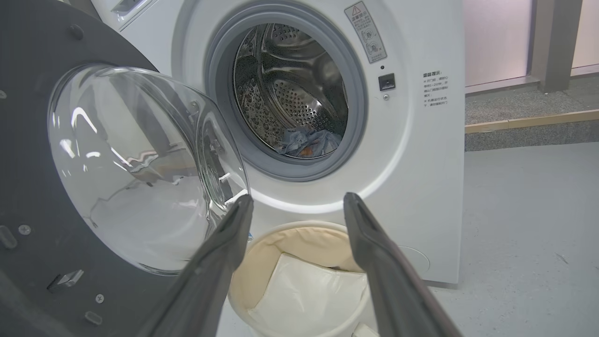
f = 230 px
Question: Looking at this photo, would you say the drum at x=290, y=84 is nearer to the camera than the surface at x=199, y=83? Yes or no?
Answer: no

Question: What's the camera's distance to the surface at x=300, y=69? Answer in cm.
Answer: 73.0 cm, roughly.

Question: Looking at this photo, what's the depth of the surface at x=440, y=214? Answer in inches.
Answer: 15.9 in from the camera.

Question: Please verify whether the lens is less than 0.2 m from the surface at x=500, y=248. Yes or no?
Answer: no

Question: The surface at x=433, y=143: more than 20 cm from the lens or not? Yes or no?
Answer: yes

